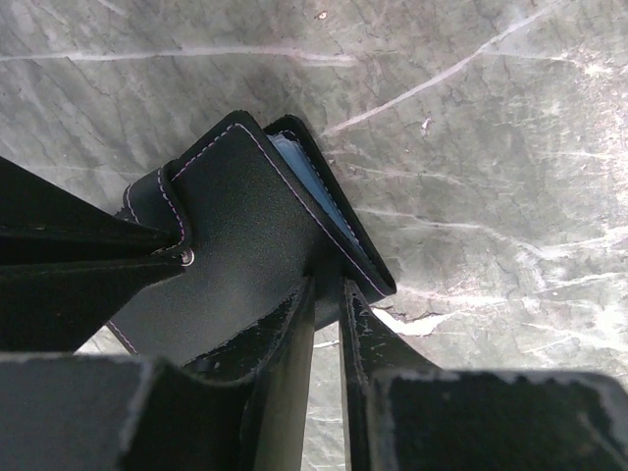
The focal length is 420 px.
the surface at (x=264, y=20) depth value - 0.133 meters
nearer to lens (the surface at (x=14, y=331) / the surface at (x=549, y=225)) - the surface at (x=14, y=331)
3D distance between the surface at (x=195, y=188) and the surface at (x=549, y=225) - 0.117 meters
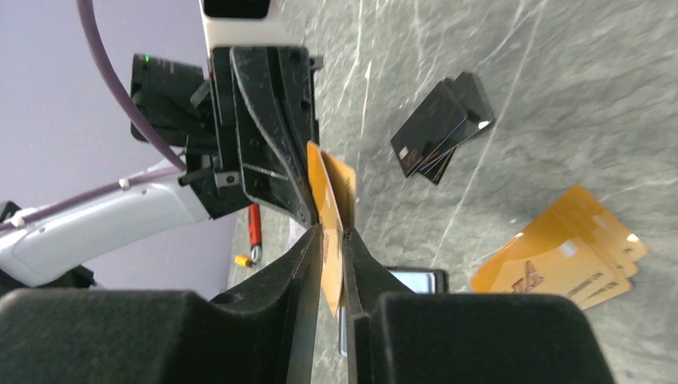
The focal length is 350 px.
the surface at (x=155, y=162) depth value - 0.779 meters
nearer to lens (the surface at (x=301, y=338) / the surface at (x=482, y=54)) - the surface at (x=301, y=338)
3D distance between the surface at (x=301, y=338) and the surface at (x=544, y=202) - 0.216 meters
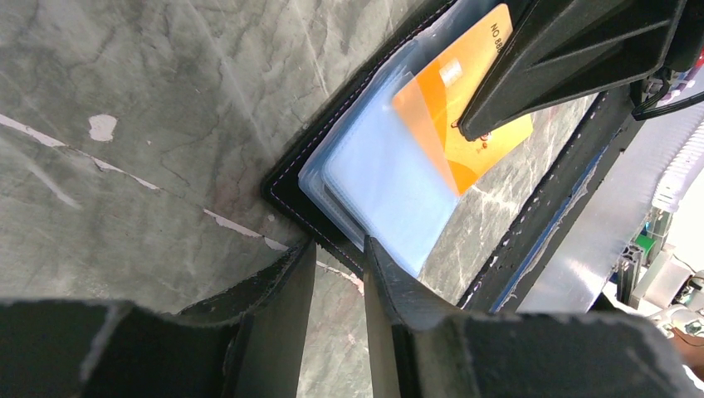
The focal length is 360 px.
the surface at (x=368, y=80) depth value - 0.134 meters
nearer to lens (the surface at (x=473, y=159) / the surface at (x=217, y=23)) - the surface at (x=217, y=23)
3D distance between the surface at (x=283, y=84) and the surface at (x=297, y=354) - 0.086 meters
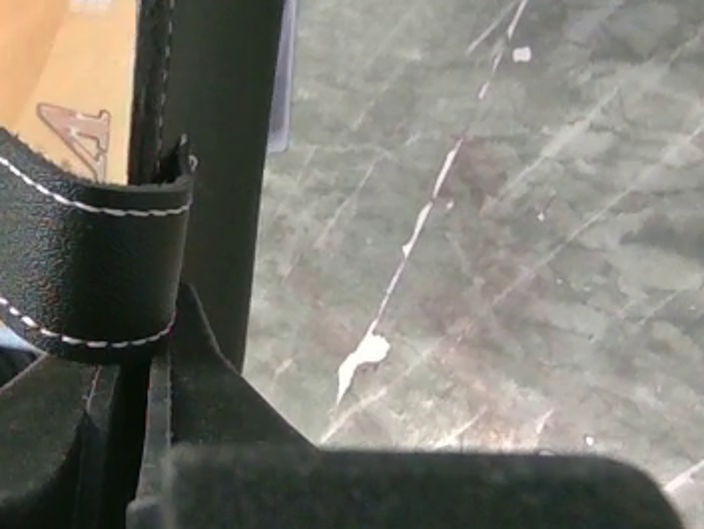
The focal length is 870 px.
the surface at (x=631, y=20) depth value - 0.306 meters
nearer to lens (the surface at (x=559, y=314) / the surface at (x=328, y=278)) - the surface at (x=559, y=314)
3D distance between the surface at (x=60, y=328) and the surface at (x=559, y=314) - 0.239 meters
